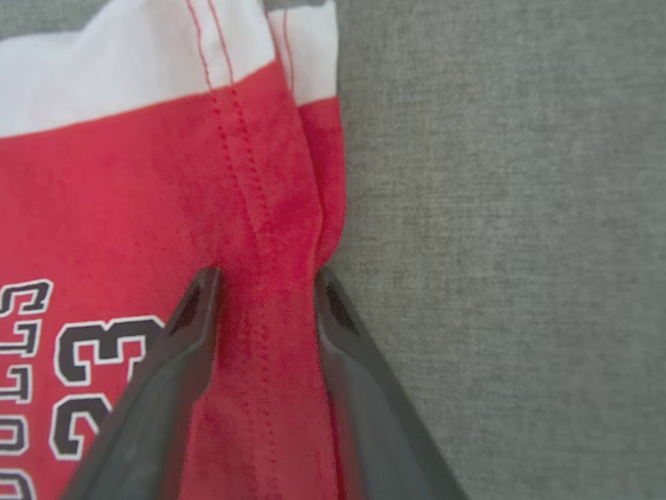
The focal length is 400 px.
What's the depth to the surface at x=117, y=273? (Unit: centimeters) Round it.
roughly 10 centimeters
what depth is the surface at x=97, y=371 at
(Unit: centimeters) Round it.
roughly 9 centimeters
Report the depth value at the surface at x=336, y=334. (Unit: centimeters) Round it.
roughly 8 centimeters
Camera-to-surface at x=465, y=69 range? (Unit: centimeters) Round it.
roughly 9 centimeters
